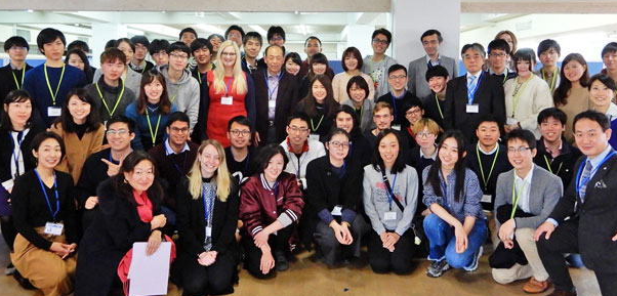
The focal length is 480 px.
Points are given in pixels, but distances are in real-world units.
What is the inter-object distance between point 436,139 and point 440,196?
0.66 meters

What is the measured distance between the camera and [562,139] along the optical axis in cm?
358

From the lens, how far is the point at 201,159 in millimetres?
3110

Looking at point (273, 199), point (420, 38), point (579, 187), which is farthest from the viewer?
point (420, 38)

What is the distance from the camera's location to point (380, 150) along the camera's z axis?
329 centimetres

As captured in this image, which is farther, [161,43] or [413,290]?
[161,43]

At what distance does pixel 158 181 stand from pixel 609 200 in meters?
2.62

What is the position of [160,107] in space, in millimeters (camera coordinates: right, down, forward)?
(-1085, -300, 3562)

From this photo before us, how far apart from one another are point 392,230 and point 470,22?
9317 mm

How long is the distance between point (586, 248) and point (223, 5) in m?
4.06

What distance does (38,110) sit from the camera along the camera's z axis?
3686mm

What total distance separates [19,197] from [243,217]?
133 cm

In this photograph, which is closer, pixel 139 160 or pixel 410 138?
pixel 139 160

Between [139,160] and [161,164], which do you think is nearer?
[139,160]

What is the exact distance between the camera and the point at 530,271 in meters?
3.05

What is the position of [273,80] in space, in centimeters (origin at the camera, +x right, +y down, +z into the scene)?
(-31, -60, 424)

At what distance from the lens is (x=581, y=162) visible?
274cm

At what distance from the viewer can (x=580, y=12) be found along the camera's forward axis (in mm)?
5293

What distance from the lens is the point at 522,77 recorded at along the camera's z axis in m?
3.85

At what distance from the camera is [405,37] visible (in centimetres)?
501

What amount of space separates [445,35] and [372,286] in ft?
9.97

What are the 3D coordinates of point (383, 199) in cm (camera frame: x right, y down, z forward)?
(53, 36, 332)

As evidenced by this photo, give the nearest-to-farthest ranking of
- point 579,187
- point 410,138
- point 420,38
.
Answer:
point 579,187
point 410,138
point 420,38
